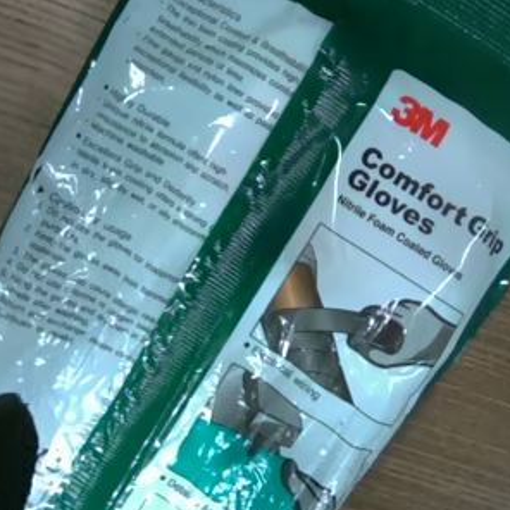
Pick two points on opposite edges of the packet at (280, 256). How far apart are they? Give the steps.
Actual size ≈ 12.9 cm
Endpoints: (64, 108), (443, 368)
Size in the image = √((443 − 64)² + (368 − 108)²) = 460 px
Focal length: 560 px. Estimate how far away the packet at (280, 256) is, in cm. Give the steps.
Distance = focal length × actual size / size in the image = 560 × 12.9 / 460 = 15.7 cm
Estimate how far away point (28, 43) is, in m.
0.164
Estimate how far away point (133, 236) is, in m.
0.156
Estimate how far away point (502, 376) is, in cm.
17.7
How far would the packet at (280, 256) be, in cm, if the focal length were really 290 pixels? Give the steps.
Distance = focal length × actual size / size in the image = 290 × 12.9 / 460 = 8.1 cm
